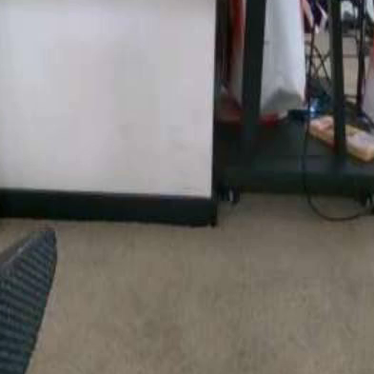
**Question:** how far away is the black cart at pixel <309, 158> from the camera in this shot
In cm, please. Leave out the unit.
**Answer:** 102.2

**Question:** how far away is the spot at <15, 193> from the camera in this shot
In cm, please. Leave out the unit.
**Answer:** 93.6

**Question:** how far away is the spot at <365, 138> from the camera in this shot
In cm, please. Leave out the unit.
**Answer:** 106.2

**Question:** how far away is the spot at <199, 144> from the camera in this shot
In cm, please. Leave out the unit.
**Answer:** 89.6

**Question:** how far away is the spot at <1, 96> from the camera in this shot
In cm, please. Leave out the unit.
**Answer:** 88.3

**Question:** how far away is the spot at <140, 312> from the camera in this shot
In cm, please. Leave out the unit.
**Answer:** 73.6

**Question:** How far does the camera sit from the spot at <196, 341>, in cm? Leave out the unit.
**Answer:** 69.0

**Question:** Camera-to-spot at <83, 148> range, in cm? Leave out the unit.
**Answer:** 90.9

